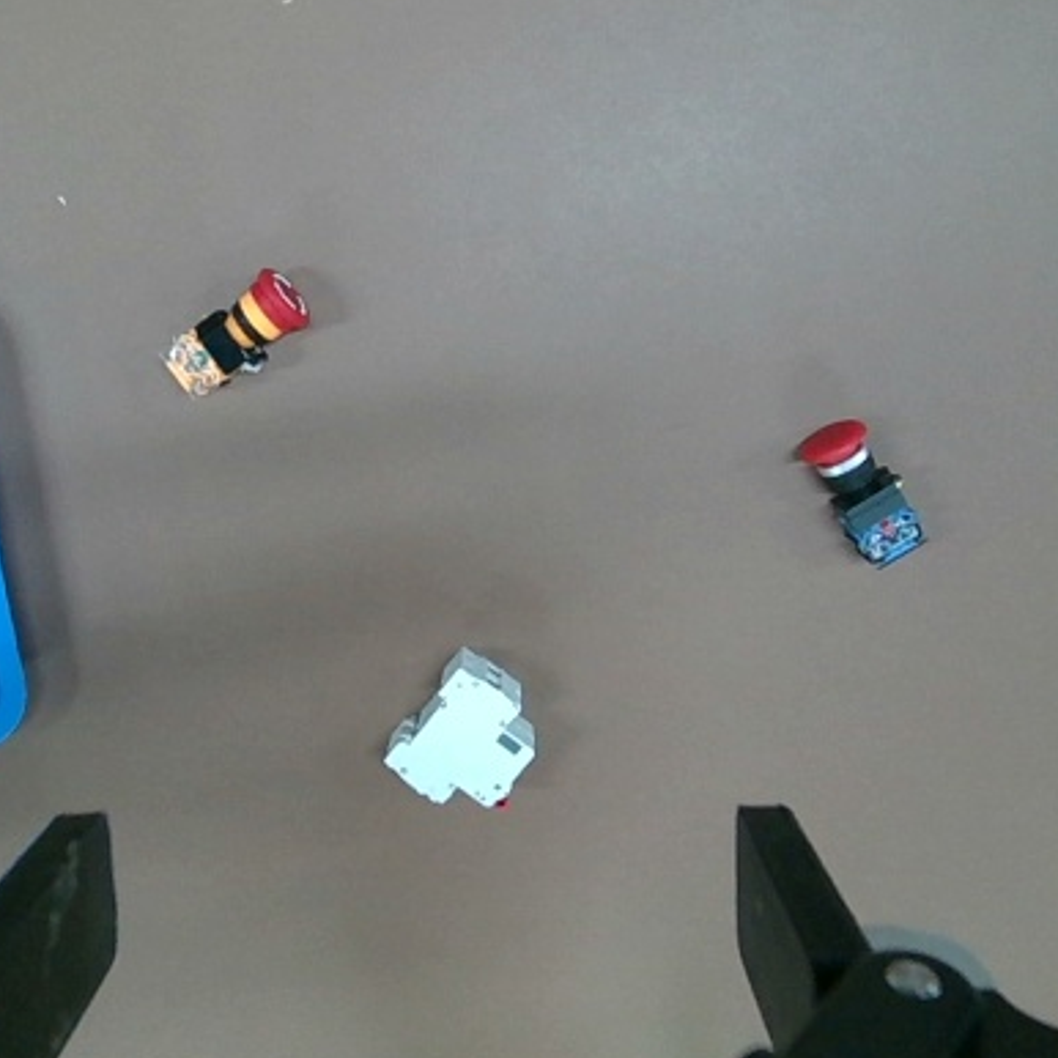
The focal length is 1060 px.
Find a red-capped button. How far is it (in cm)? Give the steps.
Position in the image: (837, 439)
Endpoints: (802, 460), (866, 428)
Size in the image = √((866 - 802)² + (460 - 428)²) = 72 px
Real size ≈ 3.8 cm
Distance = focal length × real size / size in the image = 1060 × 3.8 / 72 = 55.9 cm
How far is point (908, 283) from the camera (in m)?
0.584
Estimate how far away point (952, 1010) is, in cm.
10.0
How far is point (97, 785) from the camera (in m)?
0.649
